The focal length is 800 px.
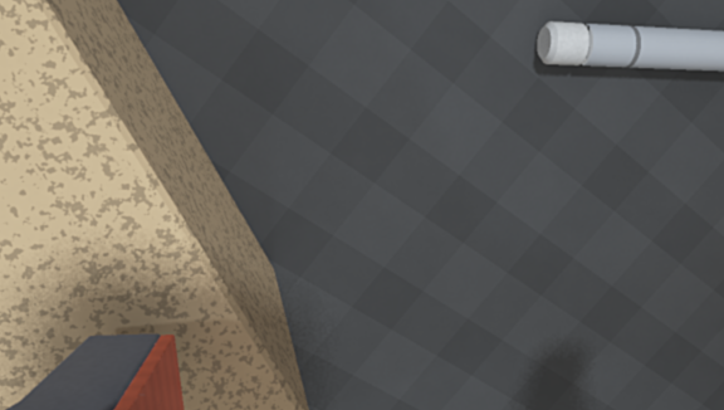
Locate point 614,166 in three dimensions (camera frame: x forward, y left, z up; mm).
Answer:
(181, -58, 9)

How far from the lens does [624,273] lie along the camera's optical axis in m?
0.19

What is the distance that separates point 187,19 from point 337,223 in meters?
0.05

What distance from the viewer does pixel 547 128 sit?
17.3cm

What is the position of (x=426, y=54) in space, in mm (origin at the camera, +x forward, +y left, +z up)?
(160, -13, 30)

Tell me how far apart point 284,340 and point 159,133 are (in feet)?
0.14

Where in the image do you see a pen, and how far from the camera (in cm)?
(700,49), 16.4 cm

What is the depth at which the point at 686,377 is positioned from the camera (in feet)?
0.70

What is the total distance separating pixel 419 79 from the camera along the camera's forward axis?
0.16 metres

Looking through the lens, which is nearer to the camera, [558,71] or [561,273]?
[558,71]

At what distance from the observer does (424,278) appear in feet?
0.60

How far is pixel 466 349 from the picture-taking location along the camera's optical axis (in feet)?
0.63

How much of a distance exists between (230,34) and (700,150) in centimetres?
11.1

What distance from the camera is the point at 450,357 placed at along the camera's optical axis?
0.19m

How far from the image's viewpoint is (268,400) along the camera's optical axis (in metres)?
0.12

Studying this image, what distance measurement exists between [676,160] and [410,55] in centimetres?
7.1
